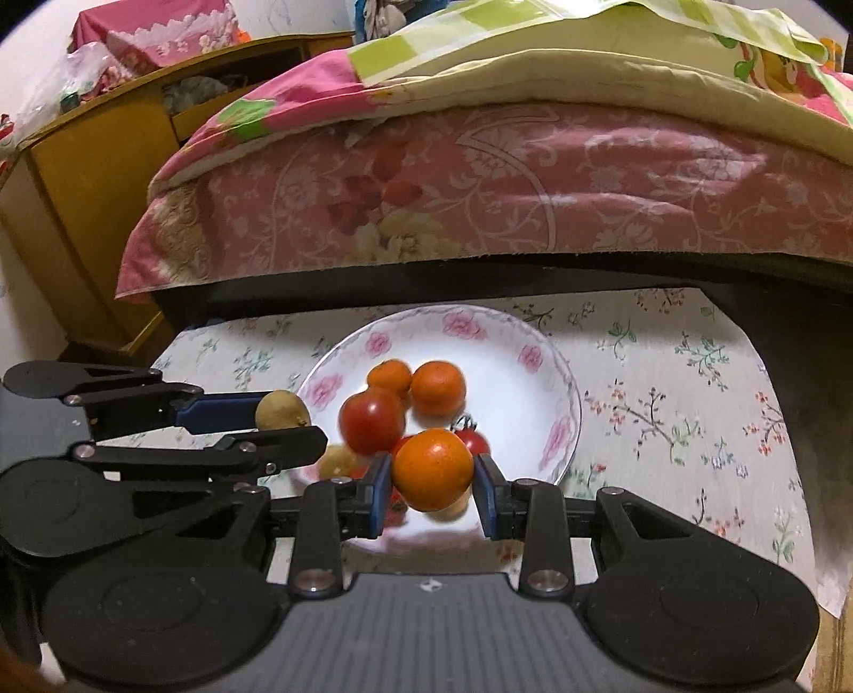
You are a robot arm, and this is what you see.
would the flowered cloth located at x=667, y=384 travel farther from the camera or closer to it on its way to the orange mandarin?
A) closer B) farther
A
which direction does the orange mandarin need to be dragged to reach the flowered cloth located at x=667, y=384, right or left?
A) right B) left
A
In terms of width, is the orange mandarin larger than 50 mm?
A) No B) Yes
A
